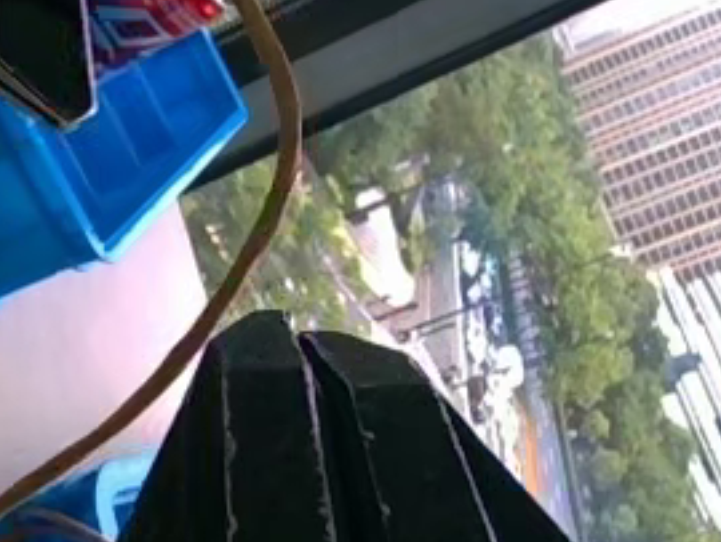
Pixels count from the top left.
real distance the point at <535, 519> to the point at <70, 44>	10 cm.
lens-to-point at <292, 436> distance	7 cm.
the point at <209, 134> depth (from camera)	62 cm.
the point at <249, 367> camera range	8 cm.
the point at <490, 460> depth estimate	7 cm.
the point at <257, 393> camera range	8 cm.
